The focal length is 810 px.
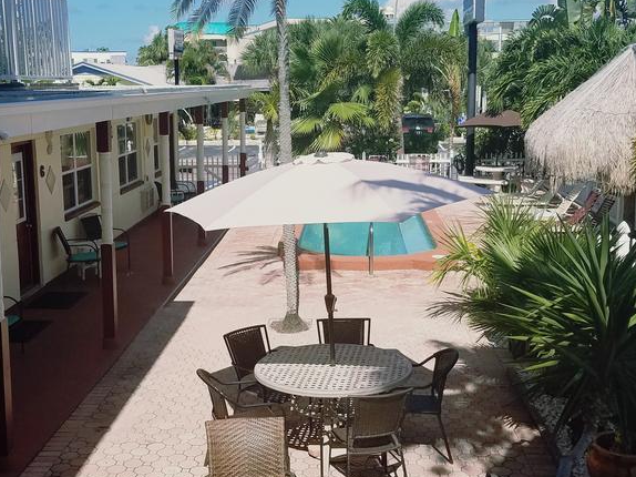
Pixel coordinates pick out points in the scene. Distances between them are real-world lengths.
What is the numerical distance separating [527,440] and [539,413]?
1.87 feet

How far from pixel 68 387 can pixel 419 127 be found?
97.3 ft

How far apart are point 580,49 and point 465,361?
1585cm

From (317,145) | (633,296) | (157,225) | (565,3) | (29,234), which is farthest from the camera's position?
(565,3)

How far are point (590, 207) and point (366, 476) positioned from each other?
41.0ft

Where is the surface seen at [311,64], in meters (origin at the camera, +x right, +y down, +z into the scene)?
(-0.18, -5.07, 23.53)

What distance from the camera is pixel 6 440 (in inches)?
247

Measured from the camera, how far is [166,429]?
725cm

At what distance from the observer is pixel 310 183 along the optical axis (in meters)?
6.47

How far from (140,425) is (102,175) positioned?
3.17m

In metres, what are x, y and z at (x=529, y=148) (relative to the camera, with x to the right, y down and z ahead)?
(3.49, -1.50, 13.53)

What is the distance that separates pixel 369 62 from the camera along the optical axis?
2410 centimetres

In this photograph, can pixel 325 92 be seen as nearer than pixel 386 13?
Yes

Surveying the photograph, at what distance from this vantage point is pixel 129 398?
7.98 metres

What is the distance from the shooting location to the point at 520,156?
2878 centimetres

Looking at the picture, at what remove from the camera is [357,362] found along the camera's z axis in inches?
271

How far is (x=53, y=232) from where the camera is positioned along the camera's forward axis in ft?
39.9

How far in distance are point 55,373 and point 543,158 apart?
794 cm

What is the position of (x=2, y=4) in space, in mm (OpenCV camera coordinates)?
(-3141, -2323, 7899)

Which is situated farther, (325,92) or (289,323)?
(325,92)

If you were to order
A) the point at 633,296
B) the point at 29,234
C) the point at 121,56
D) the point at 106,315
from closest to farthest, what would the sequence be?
1. the point at 633,296
2. the point at 106,315
3. the point at 29,234
4. the point at 121,56

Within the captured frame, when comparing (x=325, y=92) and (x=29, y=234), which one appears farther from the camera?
(x=325, y=92)

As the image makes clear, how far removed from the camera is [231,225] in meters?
5.99
